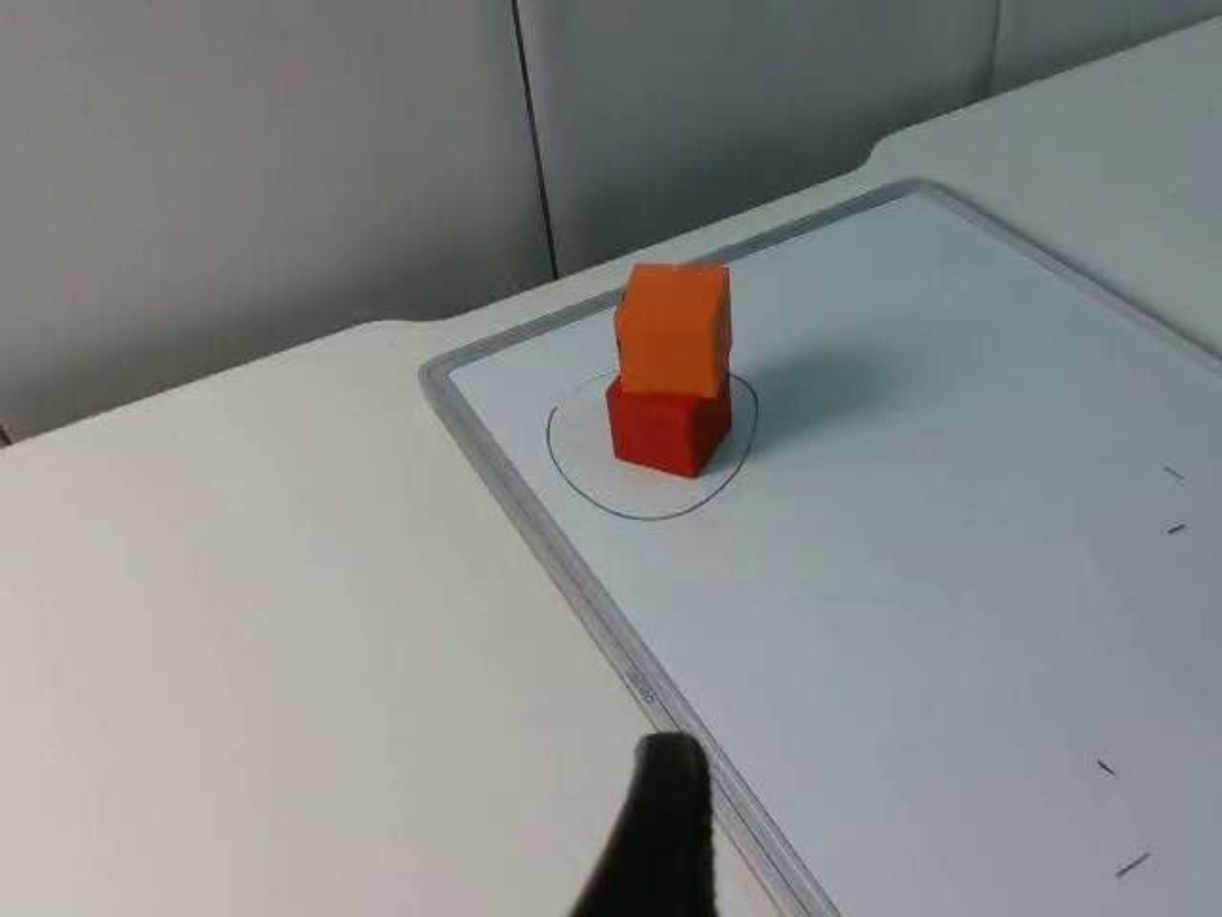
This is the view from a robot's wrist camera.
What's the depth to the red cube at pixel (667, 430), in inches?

It's roughly 24.1 inches from the lens.

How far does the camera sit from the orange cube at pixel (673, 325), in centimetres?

Roughly 57.2 centimetres.

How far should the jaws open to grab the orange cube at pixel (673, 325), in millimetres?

That'd be about 57 millimetres.

